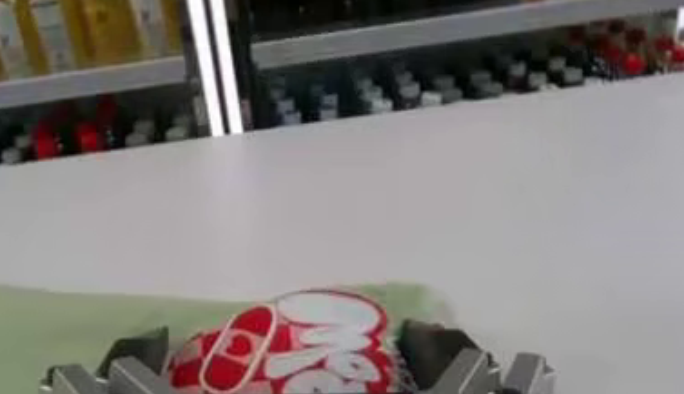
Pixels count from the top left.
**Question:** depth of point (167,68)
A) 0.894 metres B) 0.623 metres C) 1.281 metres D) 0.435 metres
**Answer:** A)

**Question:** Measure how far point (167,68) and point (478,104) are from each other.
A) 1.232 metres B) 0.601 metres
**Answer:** B)

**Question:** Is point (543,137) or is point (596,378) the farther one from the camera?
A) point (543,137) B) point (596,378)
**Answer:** A)

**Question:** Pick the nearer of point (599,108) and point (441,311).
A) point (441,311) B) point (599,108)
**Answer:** A)

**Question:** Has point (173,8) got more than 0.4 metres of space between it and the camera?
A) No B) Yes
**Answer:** B)

